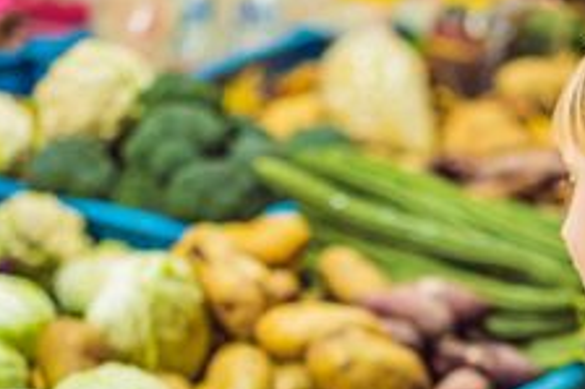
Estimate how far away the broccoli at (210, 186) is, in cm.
328.7
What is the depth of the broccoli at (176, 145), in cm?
347.9
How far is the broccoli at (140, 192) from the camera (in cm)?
335.5
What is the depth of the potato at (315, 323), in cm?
276.6
